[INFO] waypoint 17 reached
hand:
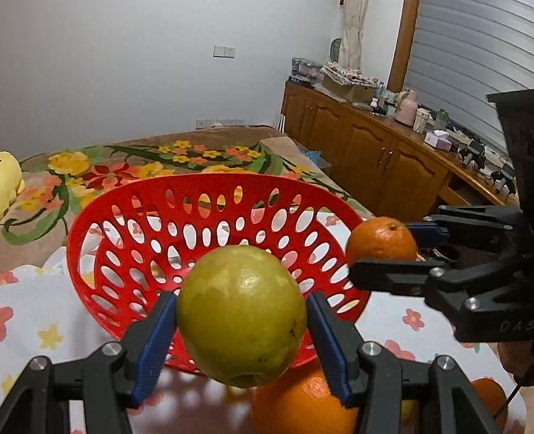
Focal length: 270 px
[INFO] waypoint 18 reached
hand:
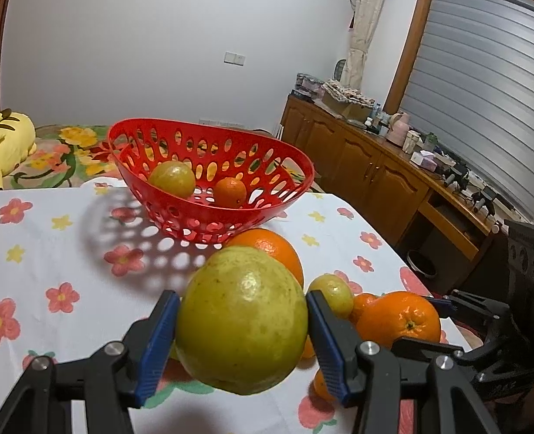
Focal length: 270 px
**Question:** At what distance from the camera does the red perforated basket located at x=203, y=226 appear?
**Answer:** about 24 cm

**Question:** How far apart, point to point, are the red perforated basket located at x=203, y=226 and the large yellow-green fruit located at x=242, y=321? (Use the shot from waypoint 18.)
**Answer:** about 17 cm

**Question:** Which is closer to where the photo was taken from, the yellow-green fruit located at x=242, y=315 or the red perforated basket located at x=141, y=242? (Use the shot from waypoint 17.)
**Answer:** the yellow-green fruit

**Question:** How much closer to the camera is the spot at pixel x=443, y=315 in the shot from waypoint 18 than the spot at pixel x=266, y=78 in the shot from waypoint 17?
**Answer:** 182 cm

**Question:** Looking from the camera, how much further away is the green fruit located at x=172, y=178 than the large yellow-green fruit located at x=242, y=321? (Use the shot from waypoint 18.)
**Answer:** about 23 cm

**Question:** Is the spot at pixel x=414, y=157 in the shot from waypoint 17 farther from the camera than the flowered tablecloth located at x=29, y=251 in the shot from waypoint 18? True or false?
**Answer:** true

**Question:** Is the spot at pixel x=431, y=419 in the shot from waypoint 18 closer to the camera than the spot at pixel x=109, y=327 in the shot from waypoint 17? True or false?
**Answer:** true

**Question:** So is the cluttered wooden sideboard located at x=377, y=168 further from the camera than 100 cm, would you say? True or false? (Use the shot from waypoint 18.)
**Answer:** true

